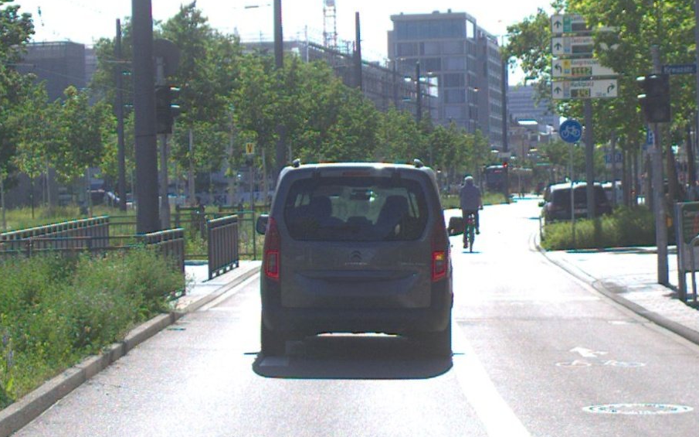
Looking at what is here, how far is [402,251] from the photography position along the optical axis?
77.8 ft

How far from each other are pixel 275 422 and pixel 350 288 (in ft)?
20.0

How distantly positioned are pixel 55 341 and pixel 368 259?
122 inches

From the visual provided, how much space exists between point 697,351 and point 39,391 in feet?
28.5

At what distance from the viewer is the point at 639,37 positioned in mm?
65798

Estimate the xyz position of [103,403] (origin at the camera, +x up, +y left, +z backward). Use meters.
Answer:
(-1.32, 1.76, -18.94)

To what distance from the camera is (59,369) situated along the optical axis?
20.7 metres

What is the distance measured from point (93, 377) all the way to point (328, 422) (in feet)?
10.7

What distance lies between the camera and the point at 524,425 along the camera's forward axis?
57.5 feet

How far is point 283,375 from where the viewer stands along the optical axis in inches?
859

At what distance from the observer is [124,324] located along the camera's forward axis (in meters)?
23.5

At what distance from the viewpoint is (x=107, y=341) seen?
76.3 feet

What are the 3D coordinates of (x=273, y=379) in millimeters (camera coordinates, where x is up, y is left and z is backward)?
(-1304, 622, -21597)

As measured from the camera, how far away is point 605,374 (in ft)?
72.2

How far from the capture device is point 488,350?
82.2ft

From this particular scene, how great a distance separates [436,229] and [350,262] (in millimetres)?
843

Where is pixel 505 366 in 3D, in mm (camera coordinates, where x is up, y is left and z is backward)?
(-1285, -1369, -23246)
